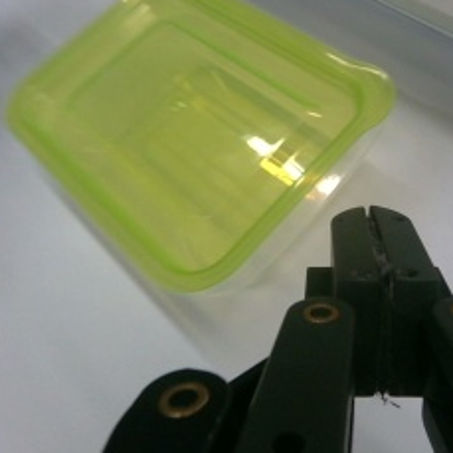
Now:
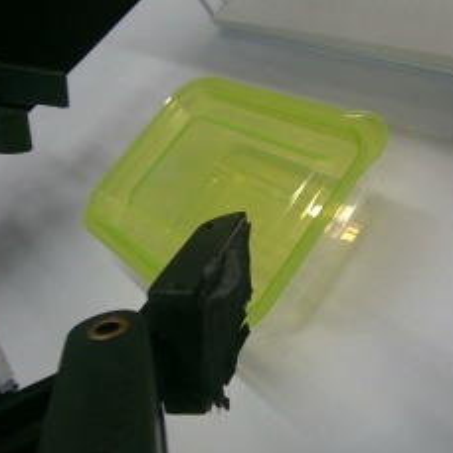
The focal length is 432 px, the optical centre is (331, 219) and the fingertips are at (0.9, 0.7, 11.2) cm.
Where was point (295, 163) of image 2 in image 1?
[280, 106]
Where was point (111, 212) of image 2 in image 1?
[41, 113]
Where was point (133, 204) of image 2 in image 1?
[71, 109]
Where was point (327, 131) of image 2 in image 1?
[324, 78]
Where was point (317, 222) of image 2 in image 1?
[299, 184]
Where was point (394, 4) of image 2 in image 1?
out of view
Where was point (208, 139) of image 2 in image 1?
[178, 54]
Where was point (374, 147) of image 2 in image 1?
[377, 111]
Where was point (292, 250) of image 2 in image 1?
[266, 210]
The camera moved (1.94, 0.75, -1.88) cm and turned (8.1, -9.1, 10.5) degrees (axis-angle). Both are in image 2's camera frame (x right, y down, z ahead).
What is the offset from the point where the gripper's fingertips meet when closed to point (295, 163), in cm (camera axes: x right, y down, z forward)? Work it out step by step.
Same point in image 1: (280, 106)
Lens distortion: small
Corrected for the turn = (280, 106) rotated by (-8.1, 9.1, -10.5) degrees = (335, 174)
Shift in x = 335 - 295 = 40 px
Pixels from centre = 335 - 331 = 4 px
Depth = (focal length × move right - pixels from centre × move ahead) / shift = (432 × 1.94 - 4 × (-1.88)) / 40 = (838.08 - (-7.52)) / 40 = 845.6 / 40 = 21.1 cm
Right of the camera = (x - centre x) × depth / focal length = (295 - 331) × 21.1 / 432 = -1.8 cm
Down from the camera = (y - centre y) × depth / focal length = (163 - 219) × 21.1 / 432 = -2.7 cm
Offset = (right, down, depth) - fingertips = (-1.8, -2.7, 21.1) - (0.9, 0.7, 11.2) = (-2.7, -3.4, 9.9) cm
If I closed now, would that point be between the fingertips? no
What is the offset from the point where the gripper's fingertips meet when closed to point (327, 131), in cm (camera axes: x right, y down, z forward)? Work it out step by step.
Same point in image 1: (324, 78)
Lens distortion: small
Corrected for the turn = (324, 78) rotated by (-8.1, 9.1, -10.5) degrees = (372, 140)
Shift in x = 372 - 327 = 45 px
Pixels from centre = 372 - 331 = 41 px
Depth = (focal length × move right - pixels from centre × move ahead) / shift = (432 × 1.94 - 41 × (-1.88)) / 45 = (838.08 - (-77.08)) / 45 = 915.16 / 45 = 20.3 cm
Right of the camera = (x - centre x) × depth / focal length = (327 - 331) × 20.3 / 432 = -0.2 cm
Down from the camera = (y - centre y) × depth / focal length = (131 - 219) × 20.3 / 432 = -4.1 cm
Offset = (right, down, depth) - fingertips = (-0.2, -4.1, 20.3) - (0.9, 0.7, 11.2) = (-1.1, -4.8, 9.1) cm
If I closed now, would that point be between the fingertips? no
